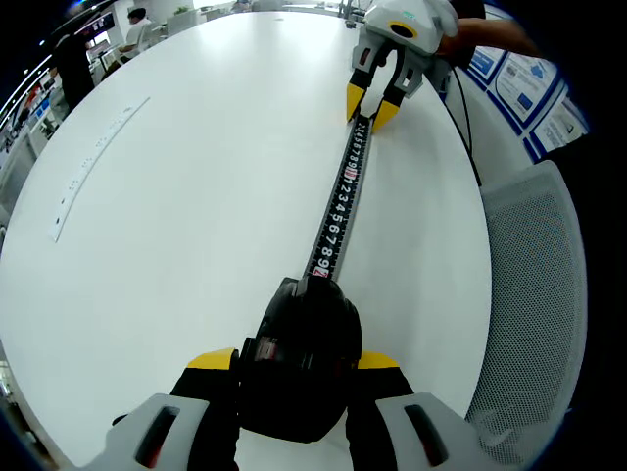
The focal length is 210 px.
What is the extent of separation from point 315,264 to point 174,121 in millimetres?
284

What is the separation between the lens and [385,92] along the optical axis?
0.569 ft

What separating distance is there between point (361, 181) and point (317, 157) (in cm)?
5.1

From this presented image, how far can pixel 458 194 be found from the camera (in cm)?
20.0

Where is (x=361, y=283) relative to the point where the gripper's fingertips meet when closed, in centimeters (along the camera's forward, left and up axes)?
(4.8, -4.7, 3.1)

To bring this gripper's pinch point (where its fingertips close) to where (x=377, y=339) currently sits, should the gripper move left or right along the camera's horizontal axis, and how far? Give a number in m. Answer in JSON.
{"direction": "right", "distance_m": 0.059}

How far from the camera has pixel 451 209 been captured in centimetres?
19.2

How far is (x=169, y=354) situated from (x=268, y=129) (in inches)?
9.99

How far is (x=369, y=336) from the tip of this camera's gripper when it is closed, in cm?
6.4

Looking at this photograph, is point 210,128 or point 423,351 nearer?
point 423,351

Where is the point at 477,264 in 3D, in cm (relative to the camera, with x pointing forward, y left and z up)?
(17.3, -20.4, -1.7)

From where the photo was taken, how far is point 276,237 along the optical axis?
171 mm

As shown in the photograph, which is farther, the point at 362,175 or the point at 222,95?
the point at 222,95

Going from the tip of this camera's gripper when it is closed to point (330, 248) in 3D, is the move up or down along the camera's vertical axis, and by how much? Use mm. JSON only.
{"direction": "up", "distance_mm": 59}

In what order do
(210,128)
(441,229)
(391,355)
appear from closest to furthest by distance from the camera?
(391,355), (441,229), (210,128)

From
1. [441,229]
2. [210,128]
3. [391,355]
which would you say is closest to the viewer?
[391,355]

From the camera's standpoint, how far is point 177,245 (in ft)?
0.541

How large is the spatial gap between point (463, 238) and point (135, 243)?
0.354 m

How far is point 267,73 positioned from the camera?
26.2cm

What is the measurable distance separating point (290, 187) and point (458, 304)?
0.675 feet

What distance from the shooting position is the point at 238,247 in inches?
6.58

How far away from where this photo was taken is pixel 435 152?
21.9 centimetres

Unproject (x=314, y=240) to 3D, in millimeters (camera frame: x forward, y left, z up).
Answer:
(172, -12, 7)

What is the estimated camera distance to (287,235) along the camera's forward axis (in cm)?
17.2

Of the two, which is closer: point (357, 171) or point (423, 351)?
point (423, 351)

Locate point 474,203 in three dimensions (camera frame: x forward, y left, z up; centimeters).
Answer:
(19.9, -23.3, 6.2)
